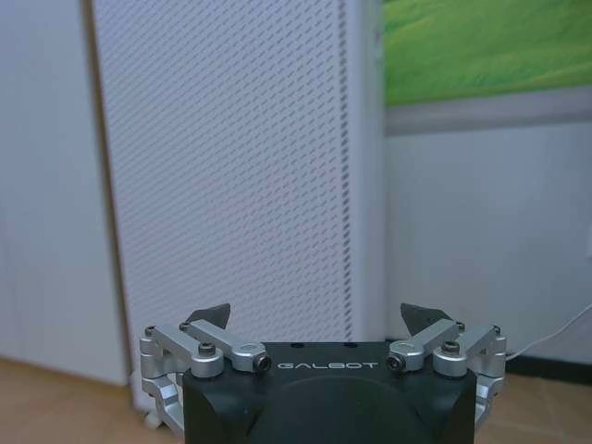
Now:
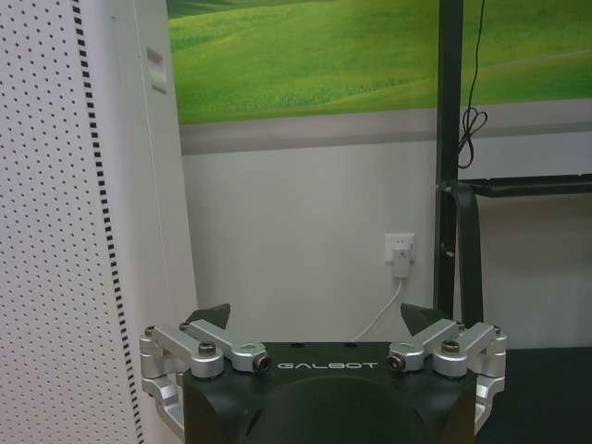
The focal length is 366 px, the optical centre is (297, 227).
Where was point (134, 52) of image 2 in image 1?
[370, 26]
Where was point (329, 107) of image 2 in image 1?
[530, 84]
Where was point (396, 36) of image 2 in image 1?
out of view
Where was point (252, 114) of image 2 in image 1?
[440, 95]
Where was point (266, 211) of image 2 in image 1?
[447, 194]
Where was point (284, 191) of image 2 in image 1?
[468, 175]
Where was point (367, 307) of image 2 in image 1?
[558, 306]
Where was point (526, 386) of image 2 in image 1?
out of view
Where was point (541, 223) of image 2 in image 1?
out of view
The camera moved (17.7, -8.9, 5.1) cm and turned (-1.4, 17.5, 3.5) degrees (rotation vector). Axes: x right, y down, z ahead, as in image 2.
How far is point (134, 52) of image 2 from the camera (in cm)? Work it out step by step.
Same point in image 1: (370, 26)
Lens distortion: small
With the camera's turn undone = (370, 26) rotated by (1.4, -17.5, -3.5) degrees = (245, 15)
Shift in x = 245 − 134 = 111 px
Pixels from centre = 245 − 297 = -52 px
Depth = (focal length × move right − pixels from centre × move ahead) ÷ shift = (366 × 17.7 − (-52) × 5.1) ÷ 111 = (6478.2 − (-265.2)) ÷ 111 = 6743.4 ÷ 111 = 60.8 cm
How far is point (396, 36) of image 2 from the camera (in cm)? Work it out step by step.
Same point in image 1: out of view, so can't triangulate
Depth by eye ≈ 93.9 cm
